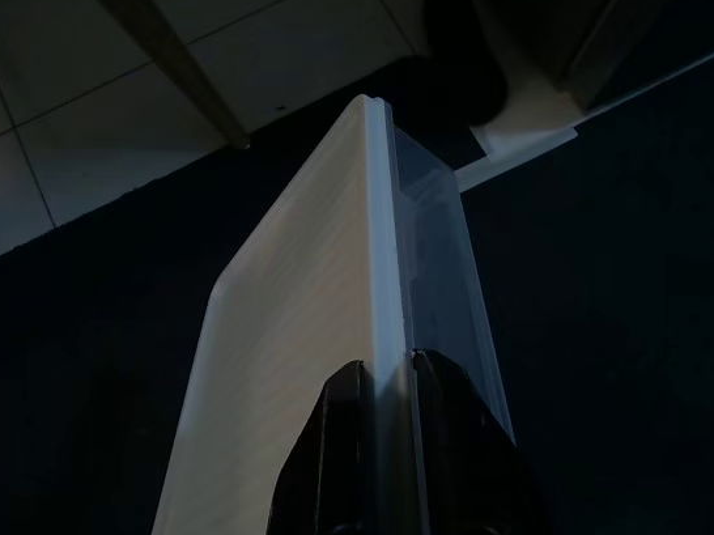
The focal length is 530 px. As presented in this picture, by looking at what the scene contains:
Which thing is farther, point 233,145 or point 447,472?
point 233,145

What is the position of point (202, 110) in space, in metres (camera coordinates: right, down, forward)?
(-0.193, -0.195, 0.653)

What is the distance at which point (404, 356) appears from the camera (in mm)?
113

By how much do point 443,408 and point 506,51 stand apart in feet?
2.560

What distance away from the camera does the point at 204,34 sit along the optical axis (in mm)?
790

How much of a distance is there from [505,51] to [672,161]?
0.891 ft

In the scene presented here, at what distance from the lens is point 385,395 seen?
0.104 m

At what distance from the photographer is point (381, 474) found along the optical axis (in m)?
0.093

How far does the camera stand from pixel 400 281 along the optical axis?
0.435ft

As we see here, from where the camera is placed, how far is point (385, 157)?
0.600ft

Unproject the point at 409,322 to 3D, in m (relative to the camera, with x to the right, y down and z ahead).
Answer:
(0.012, 0.013, 0.122)

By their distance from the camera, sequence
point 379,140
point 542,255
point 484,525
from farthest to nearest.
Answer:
point 542,255 → point 379,140 → point 484,525

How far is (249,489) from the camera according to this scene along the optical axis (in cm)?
19.6

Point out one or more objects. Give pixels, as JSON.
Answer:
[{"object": "flat white plastic container", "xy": [318, 353]}]

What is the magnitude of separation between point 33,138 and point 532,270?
28.95 inches

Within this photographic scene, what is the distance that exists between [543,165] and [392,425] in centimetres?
68.6

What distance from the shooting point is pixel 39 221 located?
73.3 cm

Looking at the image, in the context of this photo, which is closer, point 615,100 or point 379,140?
point 379,140
